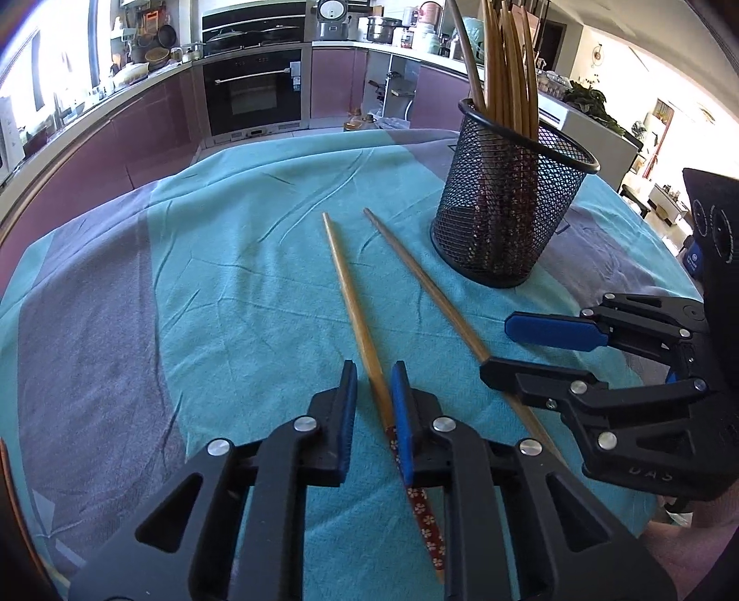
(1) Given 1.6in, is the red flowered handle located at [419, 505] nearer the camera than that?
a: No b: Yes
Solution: a
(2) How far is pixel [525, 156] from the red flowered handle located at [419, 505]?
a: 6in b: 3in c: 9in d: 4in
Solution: a
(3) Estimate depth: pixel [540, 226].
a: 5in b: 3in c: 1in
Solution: a
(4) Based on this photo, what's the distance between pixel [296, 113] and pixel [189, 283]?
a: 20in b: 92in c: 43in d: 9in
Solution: b
